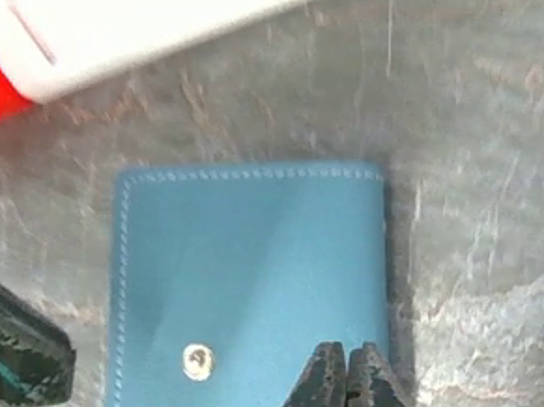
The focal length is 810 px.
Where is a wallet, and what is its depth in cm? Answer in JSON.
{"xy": [247, 241], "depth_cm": 20.9}
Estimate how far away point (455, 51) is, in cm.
21.8
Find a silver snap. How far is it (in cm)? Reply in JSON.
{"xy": [199, 357], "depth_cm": 20.8}
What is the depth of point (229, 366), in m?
0.206
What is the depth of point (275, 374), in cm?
20.3
